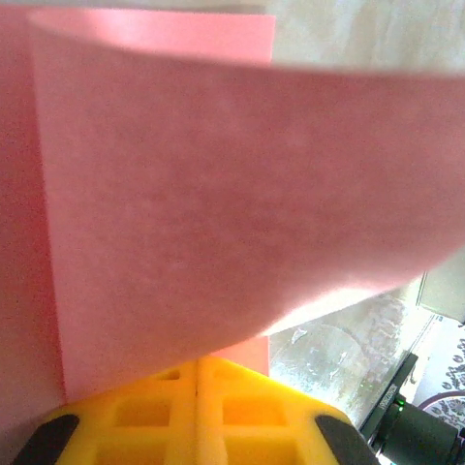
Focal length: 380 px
1. If I want the fingers aimed exactly at the creased paper at pixel 228,213, how do I shift them without going forward?
Options: right: 6 mm, then up: 46 mm | right: 6 mm, then down: 46 mm
right: 6 mm, then up: 46 mm
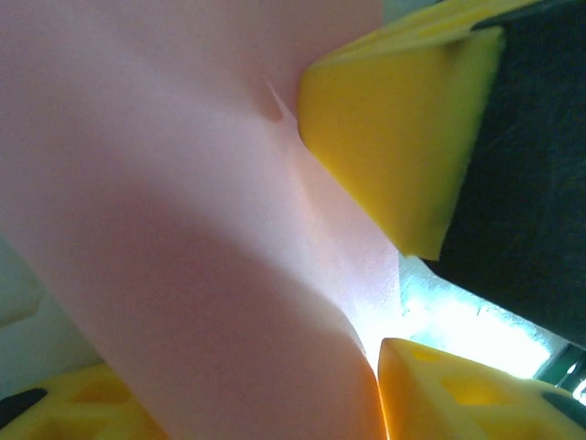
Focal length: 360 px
2. If I want the fingers aimed exactly at the pink paper at pixel 182,229, how do I shift them without going forward?
Options: left: 22 mm, then up: 39 mm | right: 22 mm, then down: 39 mm | left: 22 mm, then down: 39 mm | right: 22 mm, then up: 39 mm
left: 22 mm, then up: 39 mm
